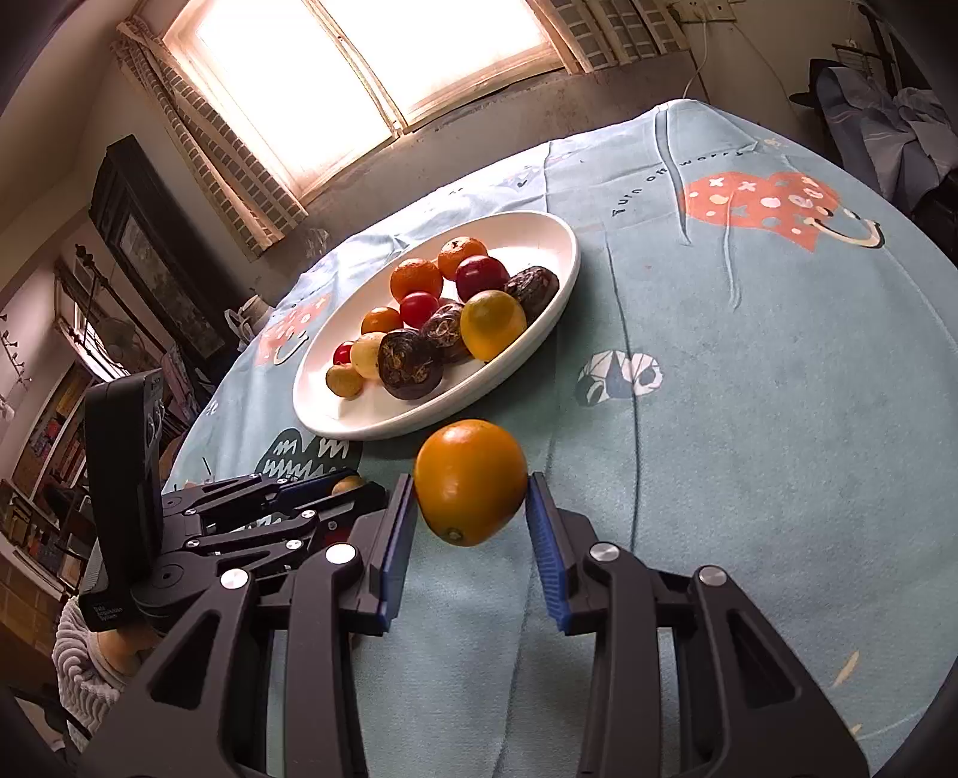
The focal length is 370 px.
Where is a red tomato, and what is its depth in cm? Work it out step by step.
Location: (417, 306)
Edges: (403, 321), (430, 294)
Apparent size = sqrt((430 - 403)^2 + (321 - 294)^2) = 38 px
Real size: about 2.9 cm
Depth = focal length * real size / apparent size = 370 * 2.9 / 38 = 28.2 cm
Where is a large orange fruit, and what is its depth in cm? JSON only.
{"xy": [470, 476], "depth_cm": 10.5}
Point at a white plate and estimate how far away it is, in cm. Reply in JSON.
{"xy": [520, 239], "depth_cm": 30.6}
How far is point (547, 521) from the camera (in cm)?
9.0
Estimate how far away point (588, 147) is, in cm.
40.0
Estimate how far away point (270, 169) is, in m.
0.967
